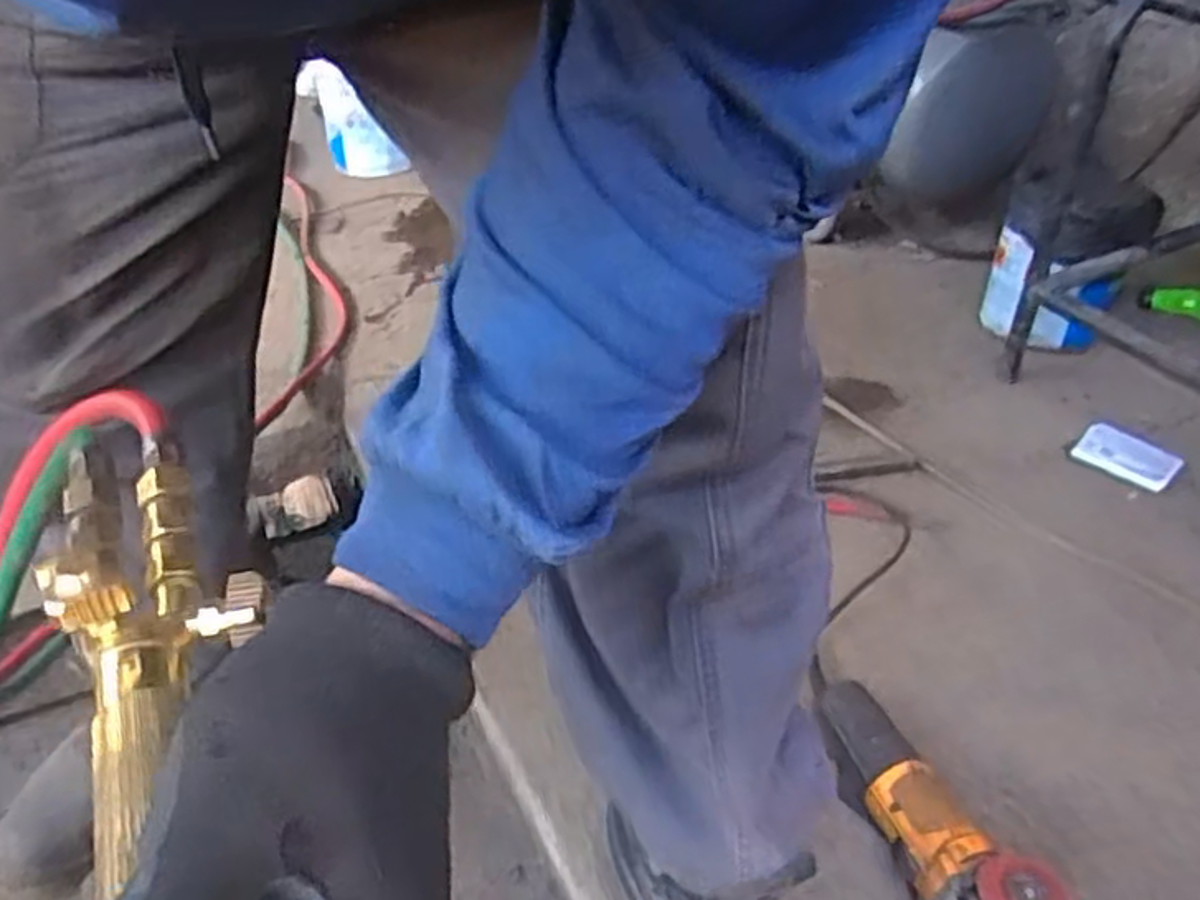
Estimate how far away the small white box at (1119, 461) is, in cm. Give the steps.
Opposite edges: (1078, 437), (1175, 478)
Real size ≈ 12.6 cm
Apparent size = √((1175 - 1078)² + (478 - 437)²) = 105 px
Focal length ≈ 990 px
Distance from the camera = focal length × real size / apparent size = 990 × 12.6 / 105 = 118.8 cm
